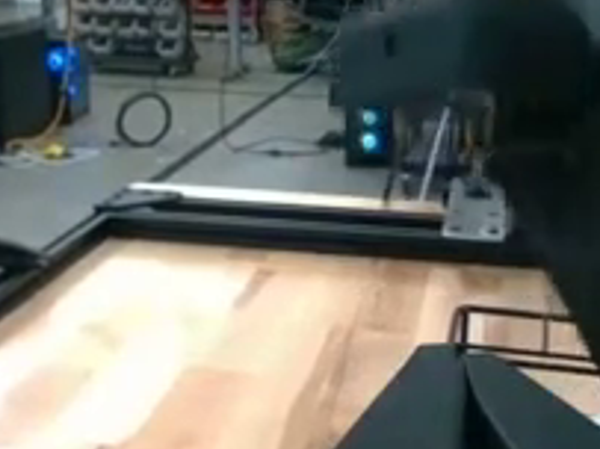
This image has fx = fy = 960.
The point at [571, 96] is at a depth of 0.26 meters.
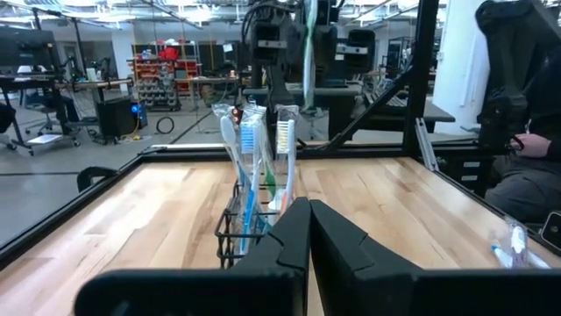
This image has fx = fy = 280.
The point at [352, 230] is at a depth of 0.08 meters.
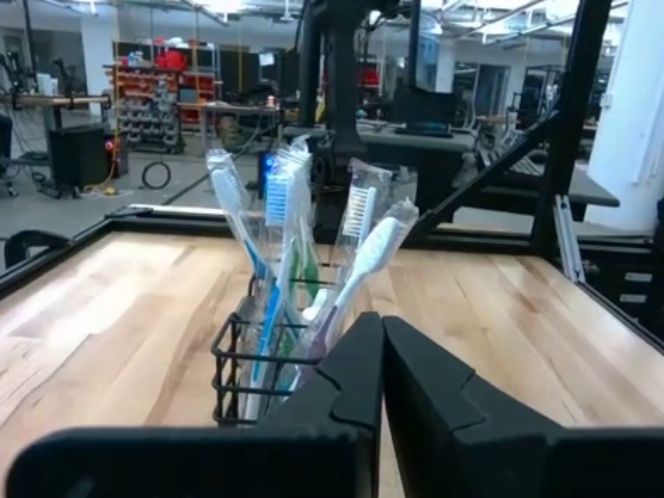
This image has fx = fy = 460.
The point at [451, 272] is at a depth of 0.67 meters.
